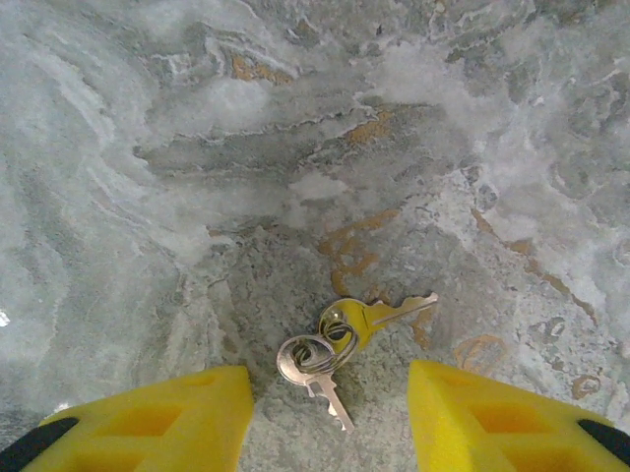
> Is it the case that point (539, 397) is closer to the camera than the smaller silver key at pixel (331, 398)? Reply YES or NO.
YES
> is point (508, 321) further away than 20 cm from cam
Reply YES or NO.
NO
> Camera distance of the brass key at pixel (374, 316)? Tell me briefly.
I'd estimate 9.3 cm.
> If I'm looking through this camera, how far away is point (3, 354)? Tell me briefly.
Roughly 8.5 cm from the viewpoint.
